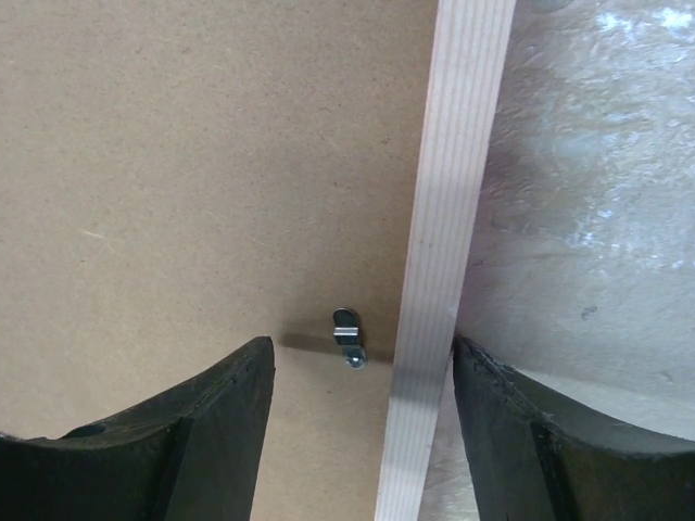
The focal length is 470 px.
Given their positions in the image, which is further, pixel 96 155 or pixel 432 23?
pixel 96 155

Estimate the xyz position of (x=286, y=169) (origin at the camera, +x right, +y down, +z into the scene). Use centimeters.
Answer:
(-1.8, -2.7, 14.0)

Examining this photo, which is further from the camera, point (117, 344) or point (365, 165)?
point (117, 344)

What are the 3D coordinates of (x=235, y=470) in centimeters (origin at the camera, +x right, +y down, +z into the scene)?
(-2.4, 4.6, 10.3)

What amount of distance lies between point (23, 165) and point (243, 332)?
0.317 feet

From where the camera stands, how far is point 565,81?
0.363 feet

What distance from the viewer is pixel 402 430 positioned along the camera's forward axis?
0.15 meters

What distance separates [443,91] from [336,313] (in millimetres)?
77

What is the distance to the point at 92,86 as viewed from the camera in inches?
5.81

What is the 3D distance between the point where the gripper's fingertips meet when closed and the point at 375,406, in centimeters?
3.5

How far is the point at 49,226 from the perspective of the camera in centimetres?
17.8

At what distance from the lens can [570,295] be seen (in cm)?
13.2

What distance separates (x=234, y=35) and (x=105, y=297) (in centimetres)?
11.3

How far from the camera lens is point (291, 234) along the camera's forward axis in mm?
149

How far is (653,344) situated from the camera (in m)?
0.13

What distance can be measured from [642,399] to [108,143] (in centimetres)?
18.6

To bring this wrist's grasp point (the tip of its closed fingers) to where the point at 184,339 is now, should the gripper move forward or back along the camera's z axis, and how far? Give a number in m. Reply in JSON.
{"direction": "forward", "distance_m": 0.035}

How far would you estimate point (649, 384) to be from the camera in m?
0.14

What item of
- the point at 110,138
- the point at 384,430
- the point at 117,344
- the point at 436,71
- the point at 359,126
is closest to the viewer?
the point at 436,71

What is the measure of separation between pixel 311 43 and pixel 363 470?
15.5cm

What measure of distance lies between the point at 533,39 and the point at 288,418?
0.15 m

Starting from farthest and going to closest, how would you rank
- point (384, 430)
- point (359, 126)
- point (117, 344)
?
1. point (117, 344)
2. point (384, 430)
3. point (359, 126)

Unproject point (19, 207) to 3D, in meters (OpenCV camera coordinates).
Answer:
(-0.121, -0.019, 0.178)

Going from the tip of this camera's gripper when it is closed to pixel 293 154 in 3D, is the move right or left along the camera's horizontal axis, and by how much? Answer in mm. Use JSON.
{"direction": "left", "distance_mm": 20}

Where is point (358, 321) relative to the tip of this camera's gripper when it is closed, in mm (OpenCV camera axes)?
(-1, -8, 8)

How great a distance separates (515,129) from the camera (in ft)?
0.39

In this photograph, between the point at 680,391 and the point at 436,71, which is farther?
the point at 680,391
